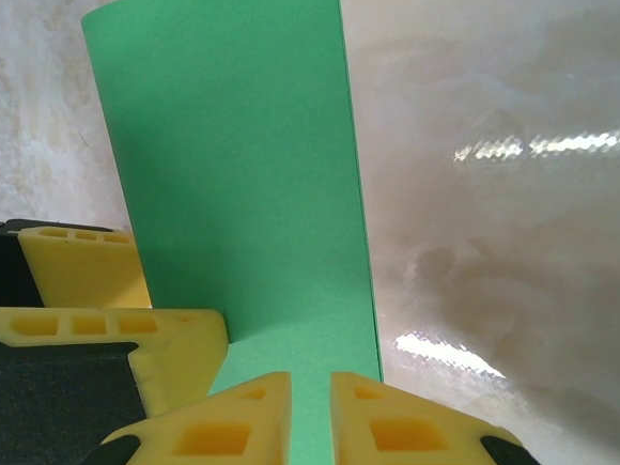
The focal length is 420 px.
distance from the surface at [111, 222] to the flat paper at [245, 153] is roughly 0.141 meters
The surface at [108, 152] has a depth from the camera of 0.206 meters.
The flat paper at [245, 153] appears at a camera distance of 0.118 meters.
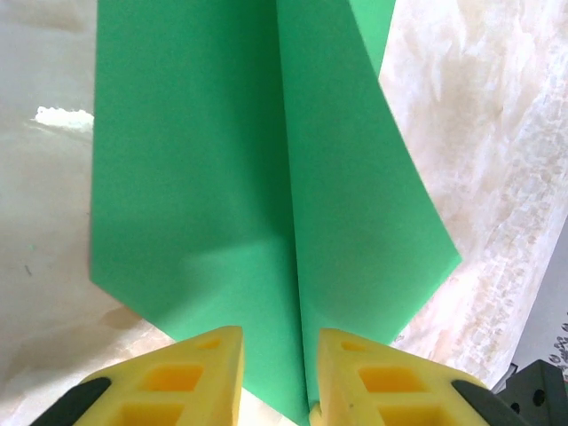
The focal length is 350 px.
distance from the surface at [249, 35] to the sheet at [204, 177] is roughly 0.039 meters
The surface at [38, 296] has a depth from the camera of 0.077 meters.
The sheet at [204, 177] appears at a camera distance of 0.095 meters.
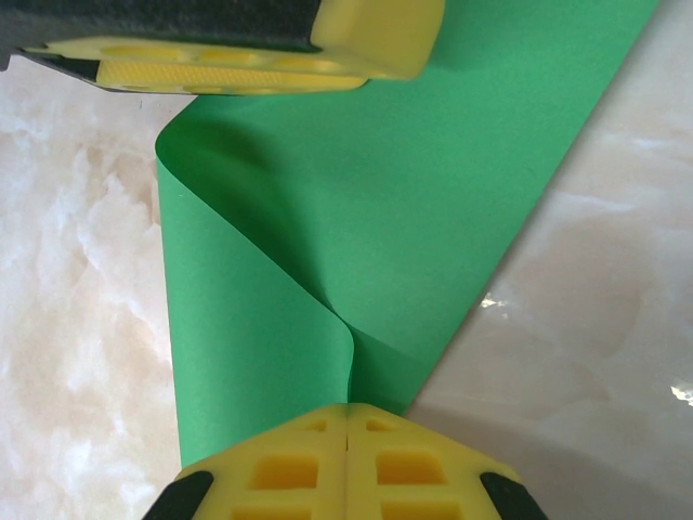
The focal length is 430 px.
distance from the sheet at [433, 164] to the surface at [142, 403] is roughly 0.110 meters
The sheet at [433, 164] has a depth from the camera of 0.093 meters.
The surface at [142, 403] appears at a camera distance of 0.129 meters.
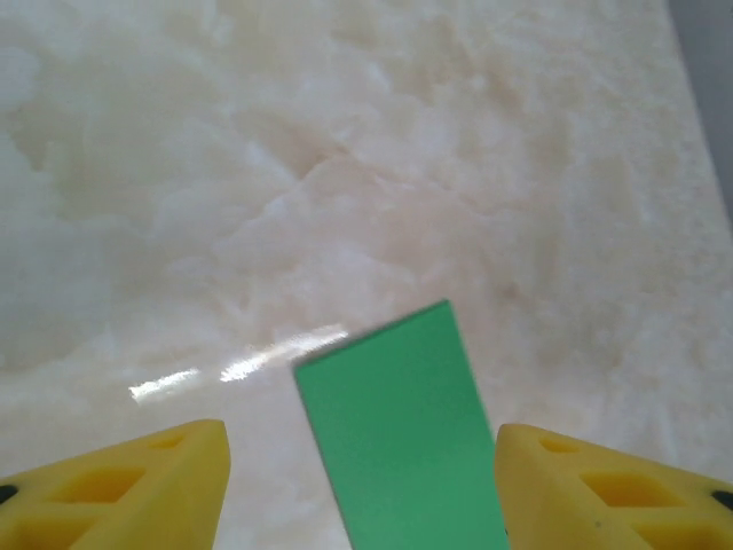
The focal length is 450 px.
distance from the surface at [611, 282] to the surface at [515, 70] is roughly 0.164 meters
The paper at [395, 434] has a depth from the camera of 0.203 meters.
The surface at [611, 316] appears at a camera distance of 0.317 meters.
